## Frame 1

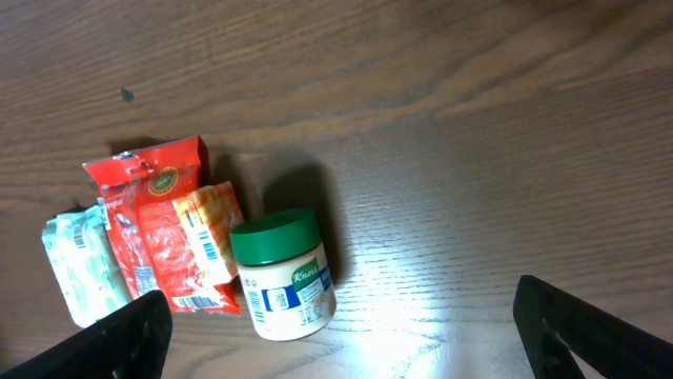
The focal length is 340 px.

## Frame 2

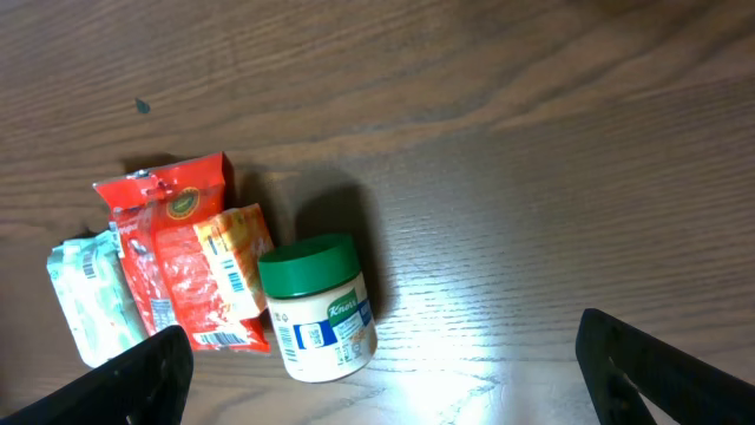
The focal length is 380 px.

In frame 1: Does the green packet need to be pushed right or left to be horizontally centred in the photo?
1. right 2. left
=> 1
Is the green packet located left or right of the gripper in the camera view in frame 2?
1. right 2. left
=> 2
